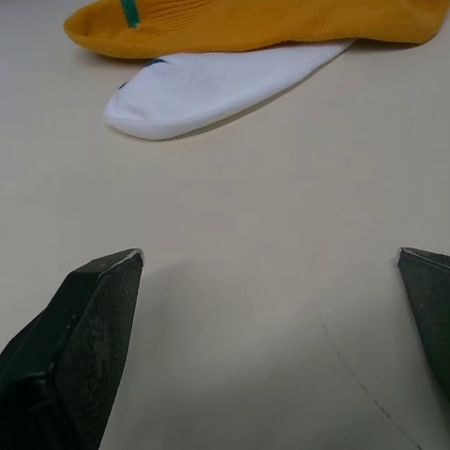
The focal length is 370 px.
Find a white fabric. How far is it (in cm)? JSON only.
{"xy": [180, 94], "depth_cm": 17.2}
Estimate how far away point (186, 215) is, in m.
0.131
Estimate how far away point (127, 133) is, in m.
0.171
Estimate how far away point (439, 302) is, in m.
0.080
